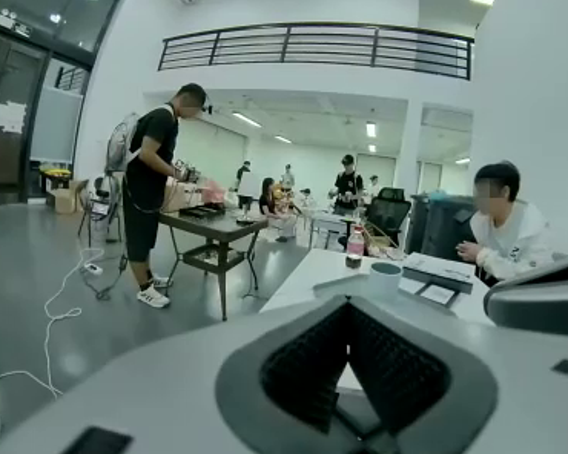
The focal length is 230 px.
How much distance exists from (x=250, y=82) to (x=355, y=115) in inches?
77.55

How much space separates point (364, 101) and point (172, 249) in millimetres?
3376

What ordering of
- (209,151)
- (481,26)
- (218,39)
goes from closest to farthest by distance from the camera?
(481,26) → (218,39) → (209,151)

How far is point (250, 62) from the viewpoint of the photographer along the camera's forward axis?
340.8 cm

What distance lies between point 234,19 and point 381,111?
11.661ft

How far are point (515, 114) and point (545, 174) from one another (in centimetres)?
79.4

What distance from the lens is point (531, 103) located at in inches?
39.71

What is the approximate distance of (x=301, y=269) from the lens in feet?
2.73

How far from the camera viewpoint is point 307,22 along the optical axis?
117.65 inches

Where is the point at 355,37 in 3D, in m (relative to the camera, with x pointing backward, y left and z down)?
(-2.737, -0.972, -2.957)

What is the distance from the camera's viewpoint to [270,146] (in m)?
6.71

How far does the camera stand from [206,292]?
6.750 ft

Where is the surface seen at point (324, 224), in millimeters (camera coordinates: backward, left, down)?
(-3393, -589, -26)

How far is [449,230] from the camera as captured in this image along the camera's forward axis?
1.37 m

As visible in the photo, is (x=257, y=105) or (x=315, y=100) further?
(x=257, y=105)

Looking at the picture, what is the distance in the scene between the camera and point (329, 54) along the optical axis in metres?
2.96

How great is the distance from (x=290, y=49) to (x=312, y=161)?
3373 millimetres

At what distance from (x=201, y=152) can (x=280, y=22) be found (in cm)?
420.3

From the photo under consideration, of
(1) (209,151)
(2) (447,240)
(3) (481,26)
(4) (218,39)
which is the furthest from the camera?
(1) (209,151)

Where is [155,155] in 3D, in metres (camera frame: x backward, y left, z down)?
(-1.447, 0.853, -0.428)

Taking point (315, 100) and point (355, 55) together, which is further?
point (315, 100)

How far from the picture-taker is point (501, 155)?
1565 mm

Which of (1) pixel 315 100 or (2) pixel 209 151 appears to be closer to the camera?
(1) pixel 315 100
